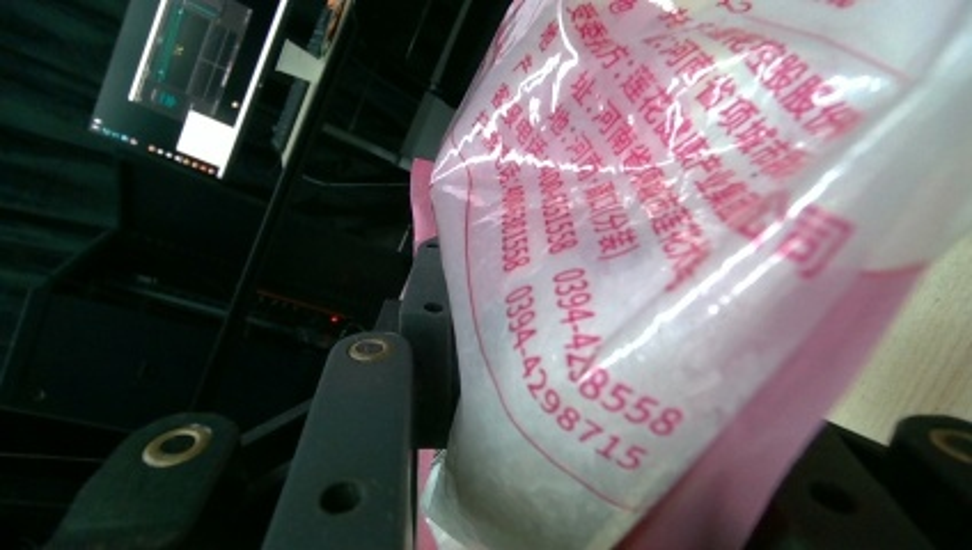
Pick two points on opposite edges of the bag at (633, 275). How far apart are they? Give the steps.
True size ≈ 6.8 cm
Endpoints: (445, 275), (918, 275)
Size in the image = 918 - 445 = 473 px
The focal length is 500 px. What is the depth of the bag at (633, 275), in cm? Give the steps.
Distance from the camera = focal length × true size / size in the image = 500 × 6.8 / 473 = 7.2 cm
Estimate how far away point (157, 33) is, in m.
1.452
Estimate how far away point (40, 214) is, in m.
1.765
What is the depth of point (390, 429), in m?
0.062
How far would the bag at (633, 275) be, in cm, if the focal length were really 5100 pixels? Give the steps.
Distance from the camera = focal length × true size / size in the image = 5100 × 6.8 / 473 = 73.3 cm
